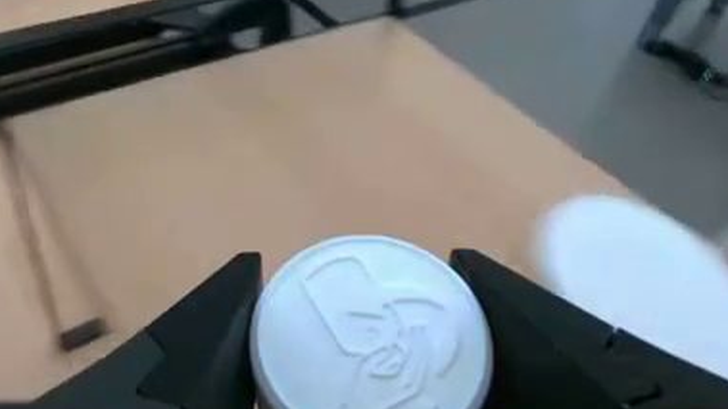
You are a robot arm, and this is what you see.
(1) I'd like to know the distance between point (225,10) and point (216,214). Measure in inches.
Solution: 13.8 in
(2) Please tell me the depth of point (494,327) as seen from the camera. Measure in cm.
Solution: 8.8 cm
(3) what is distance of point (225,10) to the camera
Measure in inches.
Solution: 20.1 in
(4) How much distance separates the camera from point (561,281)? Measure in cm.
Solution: 13.2 cm
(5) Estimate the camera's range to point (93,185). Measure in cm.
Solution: 20.7 cm
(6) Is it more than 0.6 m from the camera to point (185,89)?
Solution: no
